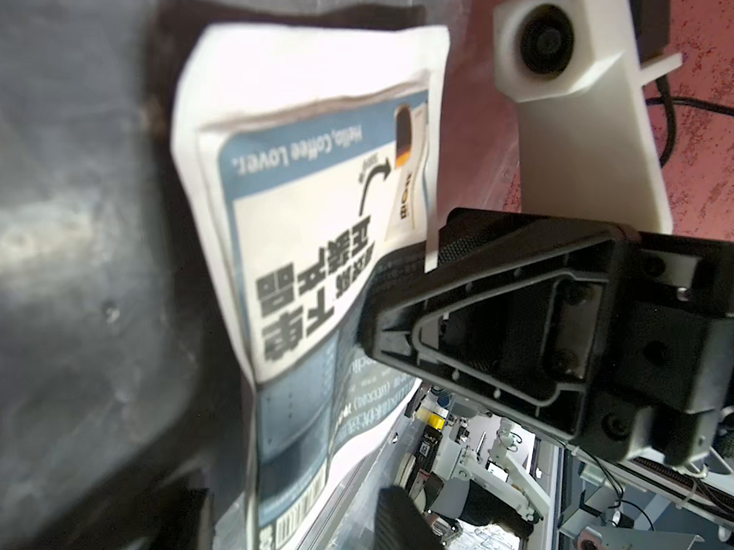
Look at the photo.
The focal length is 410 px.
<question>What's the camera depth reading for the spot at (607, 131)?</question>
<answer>16 centimetres.</answer>
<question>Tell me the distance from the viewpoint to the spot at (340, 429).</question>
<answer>13 centimetres.</answer>
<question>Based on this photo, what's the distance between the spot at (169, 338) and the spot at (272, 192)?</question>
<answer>3 centimetres.</answer>
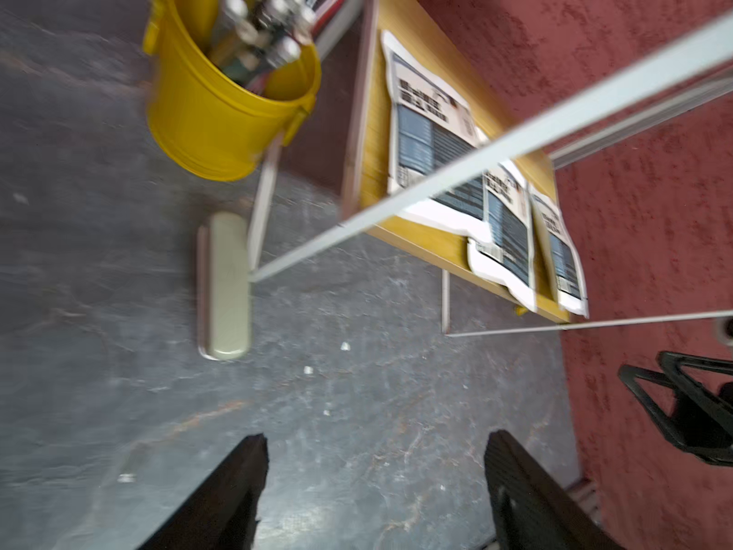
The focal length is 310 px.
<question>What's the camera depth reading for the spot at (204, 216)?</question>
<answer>27 centimetres.</answer>
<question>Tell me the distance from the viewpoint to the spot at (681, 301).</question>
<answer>59 centimetres.</answer>
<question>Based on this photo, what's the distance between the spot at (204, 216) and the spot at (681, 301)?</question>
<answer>83 centimetres.</answer>
